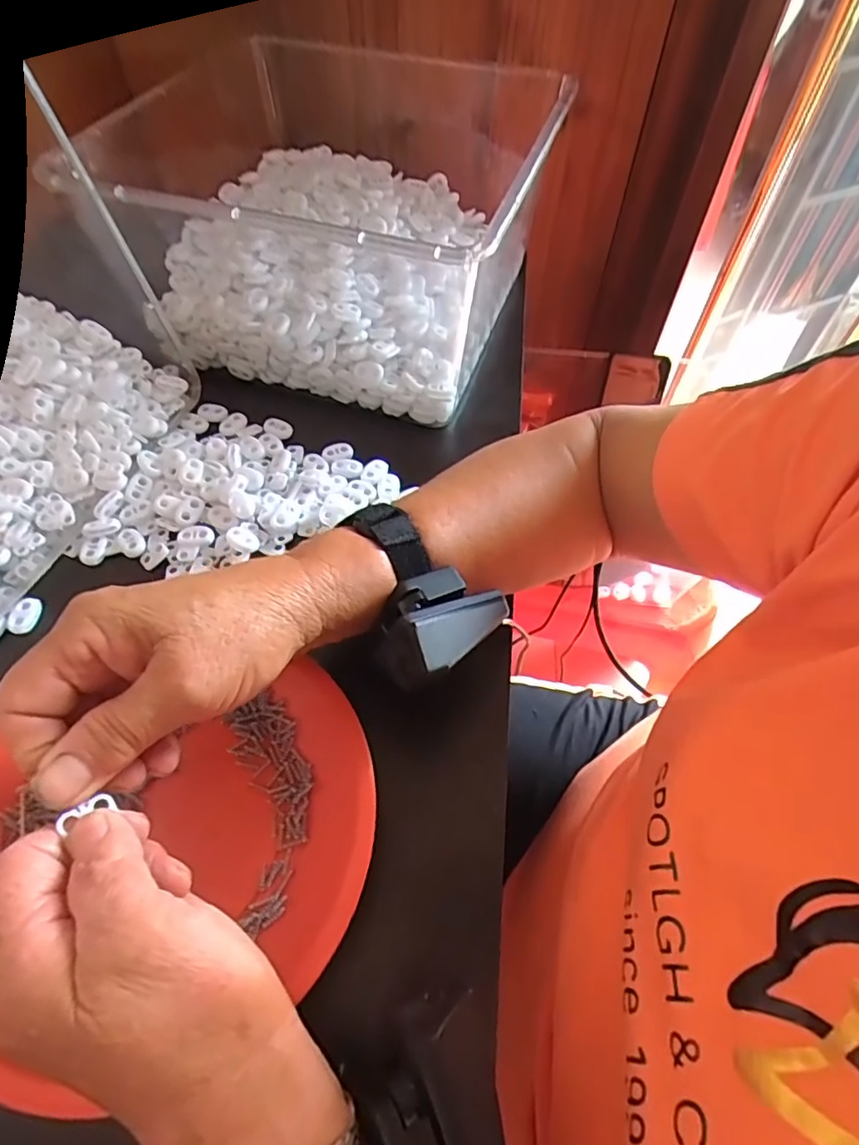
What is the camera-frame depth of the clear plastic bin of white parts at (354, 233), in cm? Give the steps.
Opposite edges: (73, 141), (553, 141)
Actual size parallel to the image plane ≈ 41.0 cm
Apparent size = 553 − 73 = 480 px
Focal length ≈ 580 px
Depth = focal length × actual size / apparent size = 580 × 41.0 / 480 = 49.5 cm
